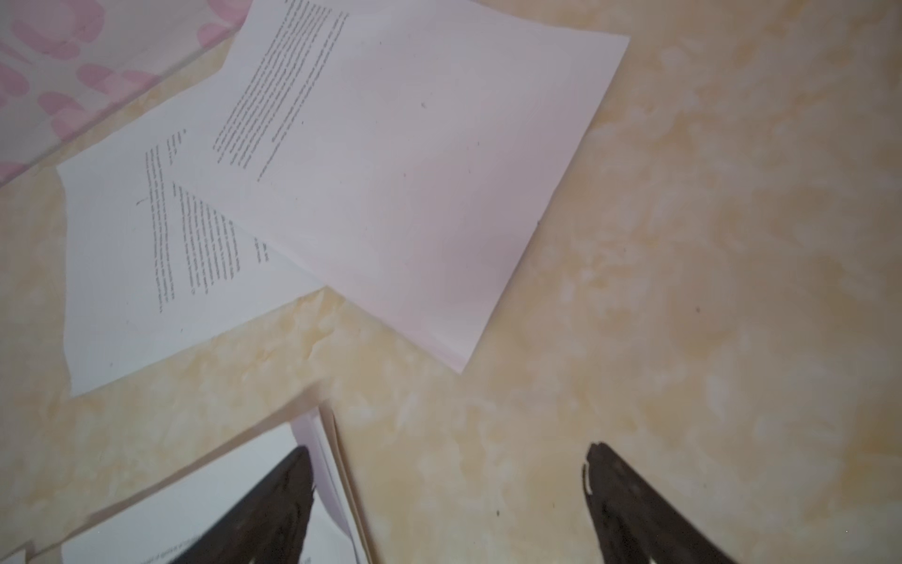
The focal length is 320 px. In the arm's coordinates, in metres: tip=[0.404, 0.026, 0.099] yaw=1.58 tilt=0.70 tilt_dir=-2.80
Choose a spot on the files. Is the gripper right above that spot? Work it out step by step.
Files: pixel (400, 170)
Spot straight below the gripper: (486, 409)
Error right in the image ≈ -0.055 m
Error up in the image ≈ 0.144 m
Image right, in the arm's axes = (cos(yaw), sin(yaw)) = (cos(1.58), sin(1.58)) = (-0.009, 1.000)
Image up, in the arm's axes = (-sin(yaw), cos(yaw)) = (-1.000, -0.009)
Move = error right × image right + error up × image up = -0.055 × (-0.009, 1.000) + 0.144 × (-1.000, -0.009) = (-0.144, -0.056) m
New position = tip + move = (0.404, 0.026) + (-0.144, -0.056) = (0.260, -0.030) m
Length of the move = √((-0.144)² + (-0.056)²) = 0.155 m
Lined up (within 0.02 m)? 0.155 ≥ 0.02, so no
